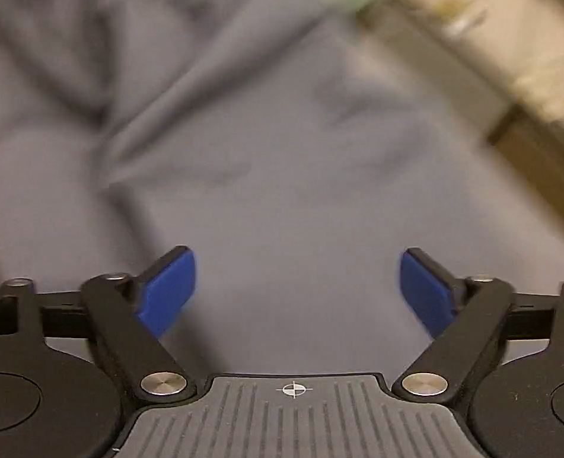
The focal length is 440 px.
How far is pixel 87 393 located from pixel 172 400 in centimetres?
1.3

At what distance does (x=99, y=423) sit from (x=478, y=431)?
51mm

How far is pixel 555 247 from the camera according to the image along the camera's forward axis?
48.5 centimetres

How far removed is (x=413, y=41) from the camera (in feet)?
4.62

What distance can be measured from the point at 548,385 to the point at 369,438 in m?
0.03

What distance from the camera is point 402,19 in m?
1.41

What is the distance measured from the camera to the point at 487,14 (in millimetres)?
1476

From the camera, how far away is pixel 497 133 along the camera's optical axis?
1298mm

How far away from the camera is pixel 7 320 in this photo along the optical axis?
7.8cm

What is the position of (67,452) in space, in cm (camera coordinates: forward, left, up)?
(4.8, 2.8, -3.0)

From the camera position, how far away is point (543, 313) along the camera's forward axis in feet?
0.26

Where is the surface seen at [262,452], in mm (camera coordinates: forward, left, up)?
(52, 3, -29)

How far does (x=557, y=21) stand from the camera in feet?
4.27

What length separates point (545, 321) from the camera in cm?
7.8

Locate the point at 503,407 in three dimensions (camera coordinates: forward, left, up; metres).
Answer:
(0.055, -0.032, -0.027)
